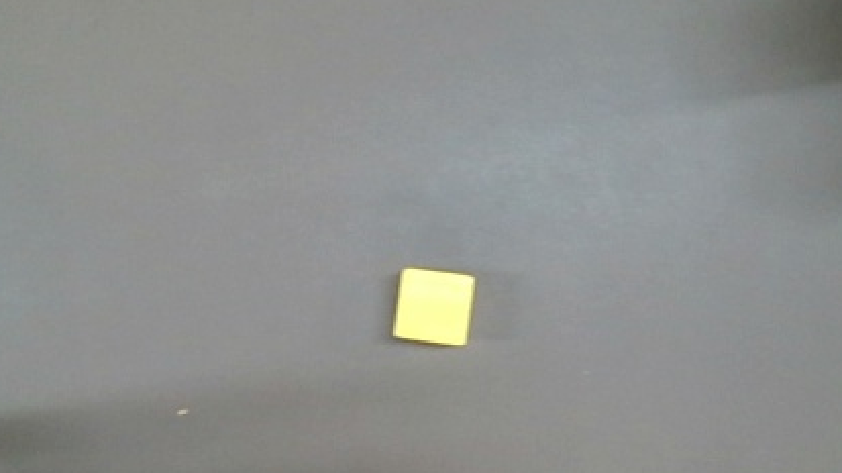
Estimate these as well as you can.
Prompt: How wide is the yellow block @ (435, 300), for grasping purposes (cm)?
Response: about 5 centimeters

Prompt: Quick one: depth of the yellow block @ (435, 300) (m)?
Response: about 0.56 meters

